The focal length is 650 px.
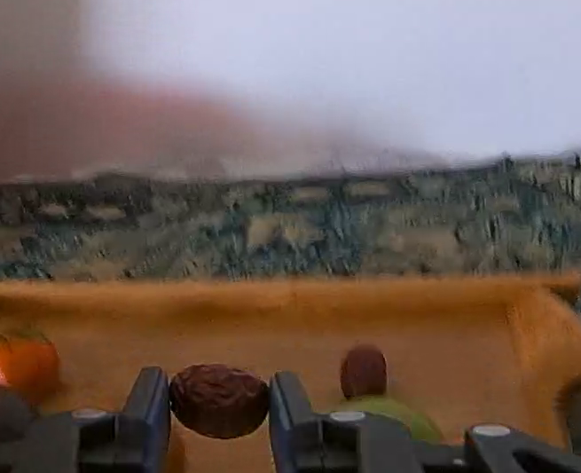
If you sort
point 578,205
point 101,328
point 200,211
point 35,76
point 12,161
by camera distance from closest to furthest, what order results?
point 101,328
point 578,205
point 200,211
point 35,76
point 12,161

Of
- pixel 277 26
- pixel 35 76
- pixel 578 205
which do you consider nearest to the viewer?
pixel 578 205

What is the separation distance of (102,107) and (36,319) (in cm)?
32.2

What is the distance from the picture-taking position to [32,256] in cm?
46.3

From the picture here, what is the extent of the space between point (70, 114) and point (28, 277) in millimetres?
258

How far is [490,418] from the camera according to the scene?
0.284 m

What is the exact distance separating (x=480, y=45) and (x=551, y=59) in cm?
6.8

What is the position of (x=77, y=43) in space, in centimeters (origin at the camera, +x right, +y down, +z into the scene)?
(-20.6, -18.9, 60.5)

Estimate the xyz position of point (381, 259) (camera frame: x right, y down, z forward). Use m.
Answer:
(0.059, 0.015, 0.426)

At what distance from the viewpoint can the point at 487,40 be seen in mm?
555

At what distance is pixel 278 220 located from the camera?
0.487 metres

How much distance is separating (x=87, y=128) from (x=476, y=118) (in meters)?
0.385

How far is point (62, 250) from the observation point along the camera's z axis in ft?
1.542

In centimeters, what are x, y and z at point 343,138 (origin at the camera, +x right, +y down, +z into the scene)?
(5.1, -9.2, 62.1)

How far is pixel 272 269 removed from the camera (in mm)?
424

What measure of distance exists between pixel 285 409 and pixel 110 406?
219mm

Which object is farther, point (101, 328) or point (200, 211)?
point (200, 211)

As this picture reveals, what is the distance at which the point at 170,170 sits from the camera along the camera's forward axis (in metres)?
0.623

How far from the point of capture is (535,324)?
0.317 meters

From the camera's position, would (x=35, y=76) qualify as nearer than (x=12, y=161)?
Yes

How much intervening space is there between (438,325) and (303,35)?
33.3 centimetres

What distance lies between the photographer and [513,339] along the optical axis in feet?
1.068

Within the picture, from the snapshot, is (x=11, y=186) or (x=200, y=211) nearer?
(x=200, y=211)
